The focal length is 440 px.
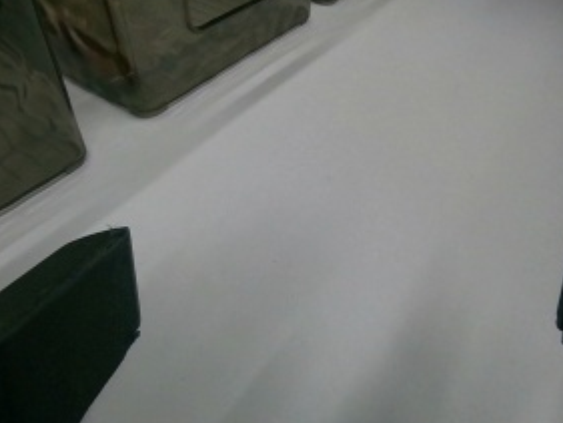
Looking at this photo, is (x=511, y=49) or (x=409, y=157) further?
(x=511, y=49)

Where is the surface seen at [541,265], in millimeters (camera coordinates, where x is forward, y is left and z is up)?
(173, -108, -22)

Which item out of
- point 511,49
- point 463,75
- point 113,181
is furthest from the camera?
point 511,49

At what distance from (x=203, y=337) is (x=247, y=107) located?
0.420ft

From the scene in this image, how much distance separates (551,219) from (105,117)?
0.22 m

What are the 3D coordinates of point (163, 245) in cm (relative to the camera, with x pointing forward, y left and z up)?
(17.0, 4.5, -1.3)

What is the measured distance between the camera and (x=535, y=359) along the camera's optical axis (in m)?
0.15

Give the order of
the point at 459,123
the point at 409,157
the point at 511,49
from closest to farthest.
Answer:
1. the point at 409,157
2. the point at 459,123
3. the point at 511,49

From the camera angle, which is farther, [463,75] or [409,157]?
[463,75]

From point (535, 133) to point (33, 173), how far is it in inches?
9.67

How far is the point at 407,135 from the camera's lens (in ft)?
0.73

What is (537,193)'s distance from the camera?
20.0cm

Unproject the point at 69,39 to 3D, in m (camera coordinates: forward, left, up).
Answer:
(0.210, 0.099, 0.081)

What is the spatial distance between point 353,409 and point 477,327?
0.06 meters

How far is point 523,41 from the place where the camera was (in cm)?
30.0

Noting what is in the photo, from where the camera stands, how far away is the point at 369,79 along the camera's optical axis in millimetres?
255

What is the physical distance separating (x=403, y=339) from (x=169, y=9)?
0.553ft

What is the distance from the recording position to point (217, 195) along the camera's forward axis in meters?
0.19

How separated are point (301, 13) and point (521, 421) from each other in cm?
25.5

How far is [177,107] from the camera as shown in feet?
0.74

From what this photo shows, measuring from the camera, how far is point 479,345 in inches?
5.85

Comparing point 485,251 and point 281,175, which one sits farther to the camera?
point 281,175

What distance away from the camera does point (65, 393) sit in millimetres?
70
